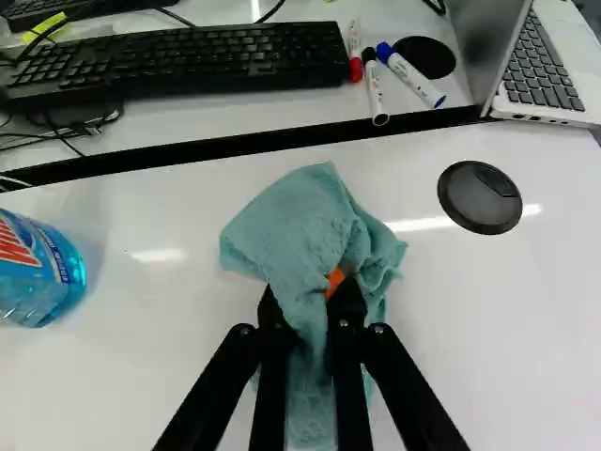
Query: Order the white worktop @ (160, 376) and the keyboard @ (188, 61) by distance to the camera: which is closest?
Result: white worktop
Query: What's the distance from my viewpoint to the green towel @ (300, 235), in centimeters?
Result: 12.1
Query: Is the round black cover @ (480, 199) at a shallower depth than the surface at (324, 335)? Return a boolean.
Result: false
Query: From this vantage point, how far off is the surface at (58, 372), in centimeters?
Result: 18.7
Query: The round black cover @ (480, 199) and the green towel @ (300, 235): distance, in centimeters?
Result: 22.4
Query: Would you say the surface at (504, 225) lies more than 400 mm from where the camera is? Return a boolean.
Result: false
